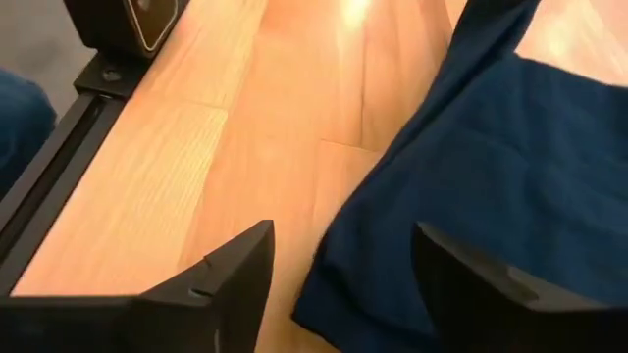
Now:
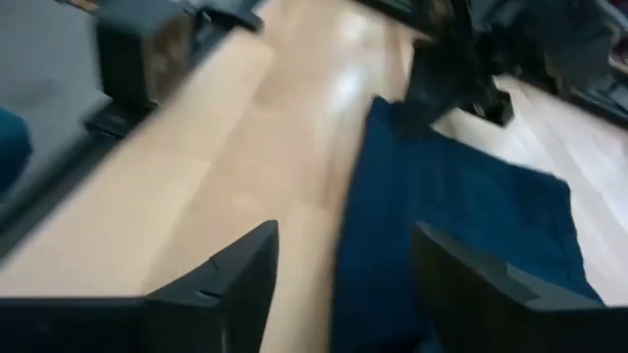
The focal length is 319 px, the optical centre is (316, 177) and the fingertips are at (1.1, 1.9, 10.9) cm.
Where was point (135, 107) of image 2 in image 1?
[131, 58]
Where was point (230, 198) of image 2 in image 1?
[255, 152]
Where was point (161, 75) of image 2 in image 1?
[145, 12]
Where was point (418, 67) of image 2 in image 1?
out of view
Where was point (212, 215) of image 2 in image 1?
[238, 174]
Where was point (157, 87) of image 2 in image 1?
[146, 30]
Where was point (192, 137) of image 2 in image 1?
[201, 84]
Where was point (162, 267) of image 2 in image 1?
[196, 240]
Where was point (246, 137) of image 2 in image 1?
[261, 76]
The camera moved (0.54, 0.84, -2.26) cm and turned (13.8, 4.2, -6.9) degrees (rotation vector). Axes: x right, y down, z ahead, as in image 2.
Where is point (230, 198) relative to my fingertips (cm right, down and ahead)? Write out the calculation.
Match in image 1: (255, 152)
Lens distortion: small
Corrected for the turn = (255, 152) rotated by (-13.8, -4.2, 6.9) degrees = (229, 221)
Parallax in y = 221 − 198 = 23 px
Pixels from centre = 221 − 177 = 44 px
Depth = (focal length × move down − pixels from centre × move ahead) ÷ parallax = (319 × 0.84 − 44 × (-2.26)) ÷ 23 = (267.96 − (-99.44)) ÷ 23 = 367.4 ÷ 23 = 16.0 cm
Right of the camera = (x − centre x) × depth ÷ focal length = (230 − 316) × 16.0 ÷ 319 = -4.3 cm
Down from the camera = (y − centre y) × depth ÷ focal length = (198 − 177) × 16.0 ÷ 319 = 1.1 cm
Offset = (right, down, depth) − fingertips = (-4.3, 1.1, 16.0) − (1.1, 1.9, 10.9) = (-5.4, -0.8, 5.1) cm
Would the fingertips close on that exact spot? no
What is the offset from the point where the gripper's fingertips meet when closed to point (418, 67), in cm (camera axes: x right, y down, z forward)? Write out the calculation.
Match in image 1: out of view, so can't triangulate
Estimated depth ≈ 26.9 cm
Right of the camera ≈ 8.7 cm
Down from the camera ≈ -9.4 cm
Offset = (right, down, depth) − fingertips = (8.7, -9.4, 26.9) − (1.1, 1.9, 10.9) = (7.6, -11.3, 16.0) cm
Would the fingertips close on that exact spot? no
